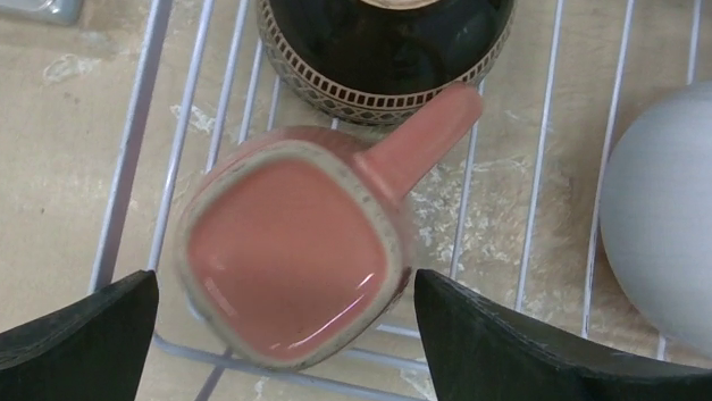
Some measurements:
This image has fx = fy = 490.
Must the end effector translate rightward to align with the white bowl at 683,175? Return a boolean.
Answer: true
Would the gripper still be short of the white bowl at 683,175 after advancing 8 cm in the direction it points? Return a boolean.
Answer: false
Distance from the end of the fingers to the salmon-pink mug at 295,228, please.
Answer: 3.6 cm
